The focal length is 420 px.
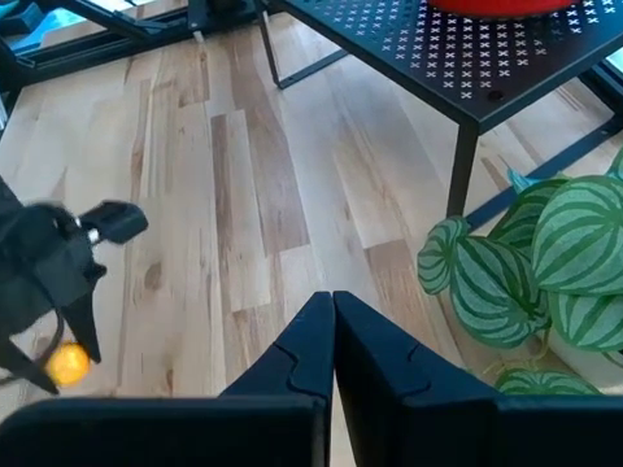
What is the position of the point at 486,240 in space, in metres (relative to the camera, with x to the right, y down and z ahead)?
(0.105, 0.004, 0.258)

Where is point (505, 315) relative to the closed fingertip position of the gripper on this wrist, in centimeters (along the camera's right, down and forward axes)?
(10.3, 2.8, 13.3)

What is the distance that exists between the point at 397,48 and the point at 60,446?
32.6 cm

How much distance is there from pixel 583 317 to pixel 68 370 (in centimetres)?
31.9

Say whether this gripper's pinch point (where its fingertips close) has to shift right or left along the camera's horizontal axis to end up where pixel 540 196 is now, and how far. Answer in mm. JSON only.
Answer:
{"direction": "right", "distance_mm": 125}

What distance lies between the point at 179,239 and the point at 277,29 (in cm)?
39.0

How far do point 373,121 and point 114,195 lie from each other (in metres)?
0.306

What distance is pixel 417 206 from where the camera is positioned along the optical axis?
1.294 ft

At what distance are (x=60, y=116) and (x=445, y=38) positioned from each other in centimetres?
55.0

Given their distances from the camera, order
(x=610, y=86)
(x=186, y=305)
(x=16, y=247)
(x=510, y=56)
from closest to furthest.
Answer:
(x=16, y=247), (x=510, y=56), (x=186, y=305), (x=610, y=86)

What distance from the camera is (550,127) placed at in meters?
0.425

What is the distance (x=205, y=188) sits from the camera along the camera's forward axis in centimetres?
45.7

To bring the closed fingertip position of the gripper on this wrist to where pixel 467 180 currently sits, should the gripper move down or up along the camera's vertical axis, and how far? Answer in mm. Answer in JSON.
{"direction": "up", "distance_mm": 56}

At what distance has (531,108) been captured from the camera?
0.446m

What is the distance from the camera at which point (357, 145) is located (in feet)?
1.498

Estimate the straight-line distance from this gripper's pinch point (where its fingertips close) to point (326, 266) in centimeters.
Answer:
26.4

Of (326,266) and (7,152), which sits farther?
(7,152)

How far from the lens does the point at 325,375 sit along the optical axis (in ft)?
0.210

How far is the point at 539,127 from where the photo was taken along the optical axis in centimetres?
42.8

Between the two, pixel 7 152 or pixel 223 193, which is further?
pixel 7 152

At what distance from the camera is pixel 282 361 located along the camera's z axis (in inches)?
2.69

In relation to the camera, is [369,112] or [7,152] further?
[7,152]

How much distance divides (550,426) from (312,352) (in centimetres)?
4.1

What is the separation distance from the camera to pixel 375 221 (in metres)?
0.394

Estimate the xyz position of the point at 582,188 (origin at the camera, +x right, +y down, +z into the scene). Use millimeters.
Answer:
(132, -22, 208)

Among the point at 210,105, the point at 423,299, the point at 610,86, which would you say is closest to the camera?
the point at 423,299

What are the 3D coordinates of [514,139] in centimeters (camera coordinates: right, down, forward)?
(20.2, -9.4, 42.4)
